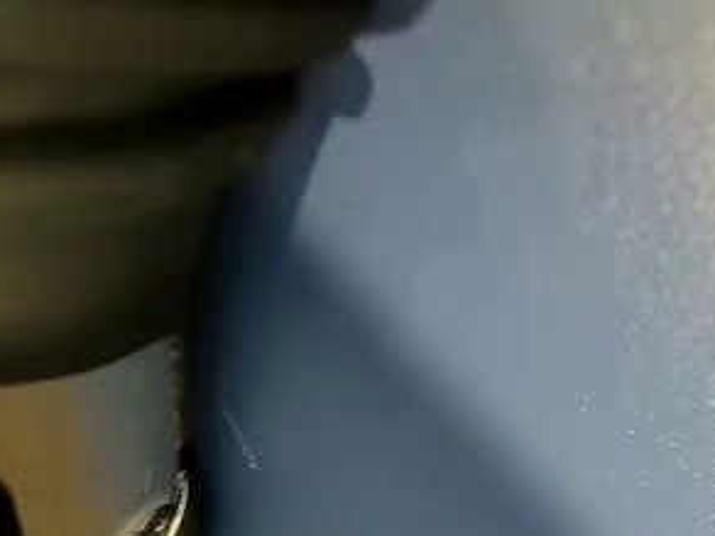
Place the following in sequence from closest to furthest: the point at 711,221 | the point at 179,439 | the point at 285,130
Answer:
the point at 711,221
the point at 285,130
the point at 179,439

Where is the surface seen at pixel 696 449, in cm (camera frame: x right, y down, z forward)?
(3.3, 1.8, 7.2)

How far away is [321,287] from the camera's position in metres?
0.099

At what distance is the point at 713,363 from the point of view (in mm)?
69

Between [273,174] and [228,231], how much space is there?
0.013m

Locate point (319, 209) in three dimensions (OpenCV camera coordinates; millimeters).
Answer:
(-5, -7, 95)

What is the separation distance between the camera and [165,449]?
0.120m

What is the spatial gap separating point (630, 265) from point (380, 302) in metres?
0.032

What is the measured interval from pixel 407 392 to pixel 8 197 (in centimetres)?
4.8

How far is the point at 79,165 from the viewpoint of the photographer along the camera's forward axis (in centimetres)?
8.1

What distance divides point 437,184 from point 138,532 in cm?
8.1

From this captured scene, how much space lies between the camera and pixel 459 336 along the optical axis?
0.086m

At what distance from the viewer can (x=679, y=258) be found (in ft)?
0.222

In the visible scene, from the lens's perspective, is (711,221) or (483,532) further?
(483,532)

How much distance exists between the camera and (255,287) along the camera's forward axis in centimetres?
10.8

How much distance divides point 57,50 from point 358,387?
52mm

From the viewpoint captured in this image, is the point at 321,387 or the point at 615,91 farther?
the point at 321,387

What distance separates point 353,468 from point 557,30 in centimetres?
6.5

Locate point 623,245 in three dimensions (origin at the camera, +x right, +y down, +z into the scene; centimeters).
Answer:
(2.5, -0.2, 7.0)

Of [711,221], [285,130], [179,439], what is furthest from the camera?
[179,439]

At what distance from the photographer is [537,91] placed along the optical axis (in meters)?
0.071

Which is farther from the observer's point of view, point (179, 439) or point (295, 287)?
point (179, 439)

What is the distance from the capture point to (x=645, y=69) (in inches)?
2.49
